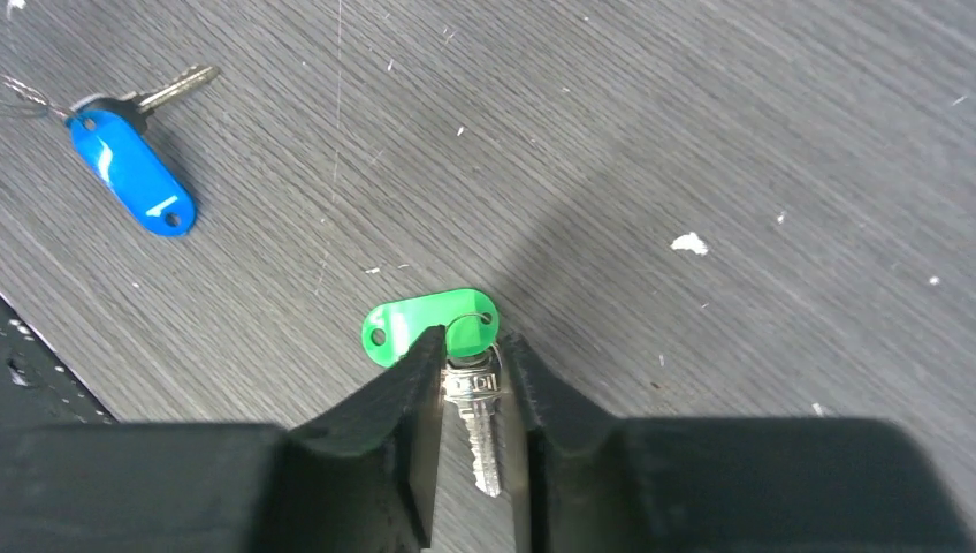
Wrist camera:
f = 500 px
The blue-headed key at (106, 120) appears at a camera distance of 16.6 cm.
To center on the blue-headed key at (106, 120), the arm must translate left.
